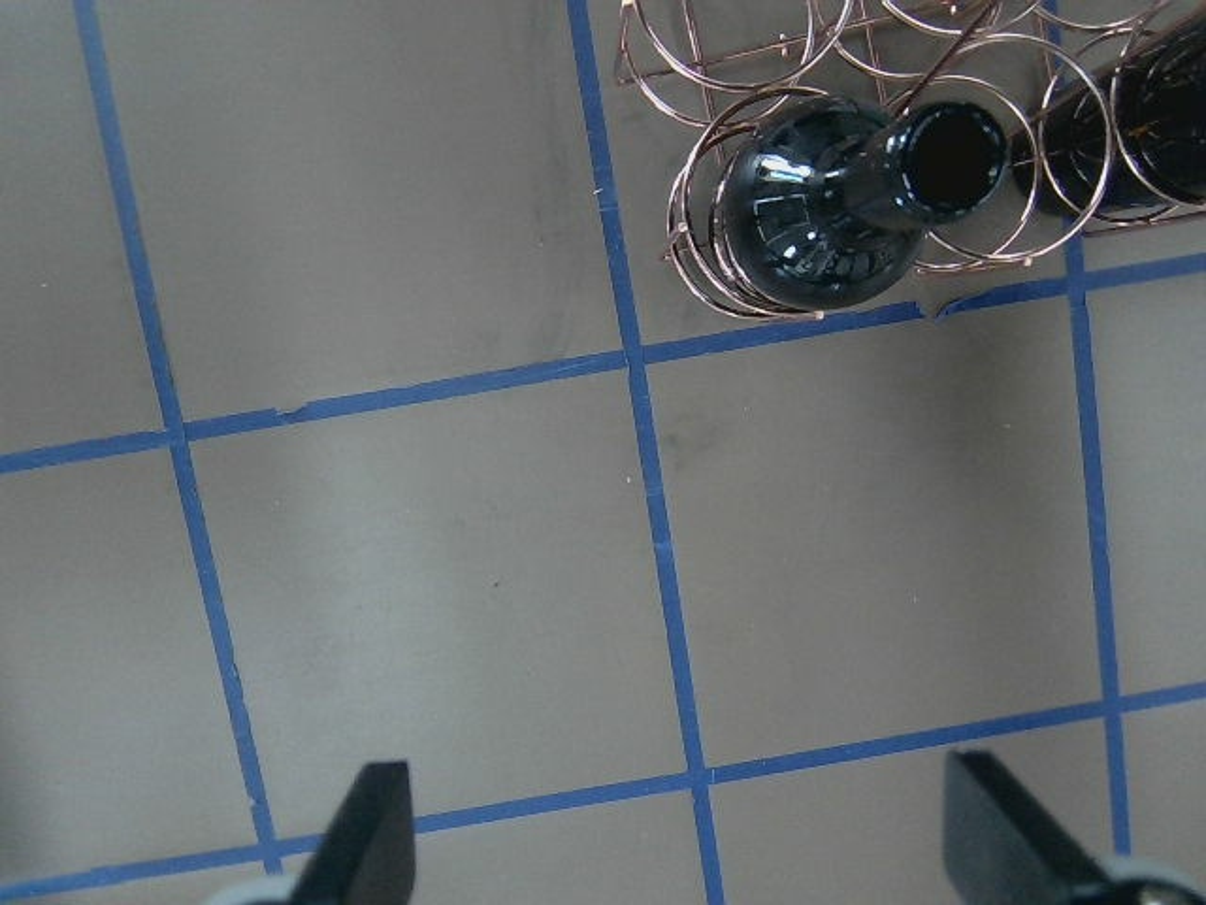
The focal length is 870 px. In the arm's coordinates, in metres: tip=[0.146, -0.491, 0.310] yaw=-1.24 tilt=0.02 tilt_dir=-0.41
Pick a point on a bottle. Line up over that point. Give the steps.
Bottle: at (831, 197)
Spot straight below the gripper: (622, 517)
Gap right in the picture: about 0.061 m
Gap up in the picture: about 0.127 m
Picture right, in the arm's axes = (cos(yaw), sin(yaw)) = (cos(-1.24), sin(-1.24)) = (0.325, -0.946)
Picture up, in the arm's axes = (-sin(yaw), cos(yaw)) = (0.946, 0.325)
Move = gap right * picture right + gap up * picture up = 0.061 * (0.325, -0.946) + 0.127 * (0.946, 0.325) = (0.140, -0.016) m
Target = tip + move = (0.146, -0.491) + (0.140, -0.016) = (0.286, -0.507) m
Length of the move = sqrt(0.140^2 + (-0.016)^2) = 0.141 m
Lined up before the move (within 0.02 m)? 0.141 >= 0.02, so no
